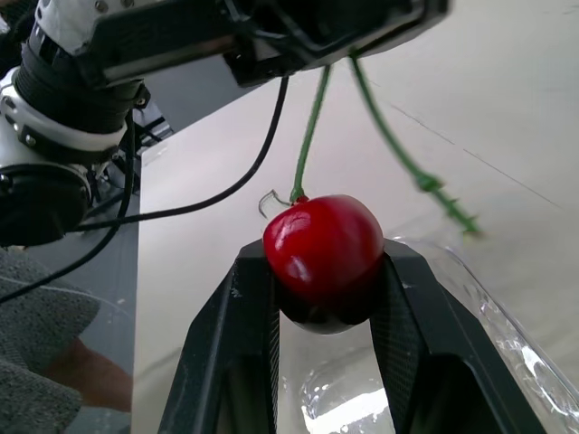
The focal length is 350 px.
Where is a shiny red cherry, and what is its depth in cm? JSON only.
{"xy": [323, 249], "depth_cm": 7.2}
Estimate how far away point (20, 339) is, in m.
0.683
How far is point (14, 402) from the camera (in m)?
0.559
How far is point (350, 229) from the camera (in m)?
0.074
